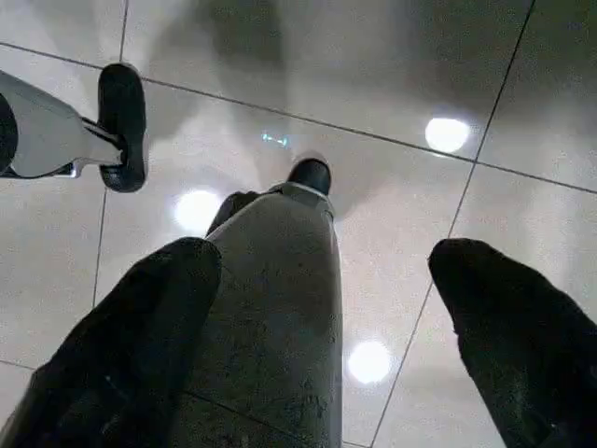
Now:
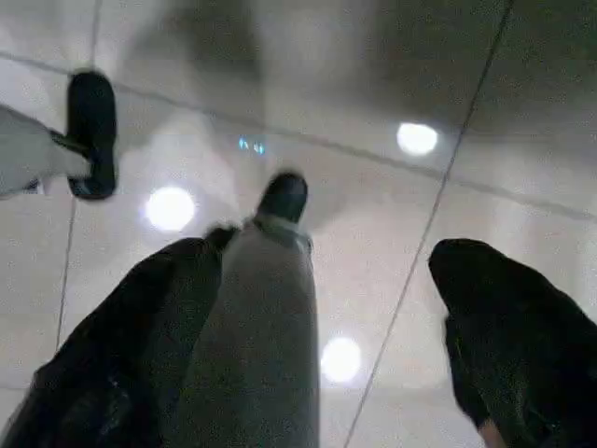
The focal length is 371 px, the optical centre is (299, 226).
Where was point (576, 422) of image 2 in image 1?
on the gripper
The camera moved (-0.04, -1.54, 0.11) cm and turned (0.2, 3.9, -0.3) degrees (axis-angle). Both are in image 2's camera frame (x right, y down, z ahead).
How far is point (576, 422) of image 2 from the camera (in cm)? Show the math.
In image 1: it moves with the camera, so can't triangulate
Depth by eye: about 5.8 cm
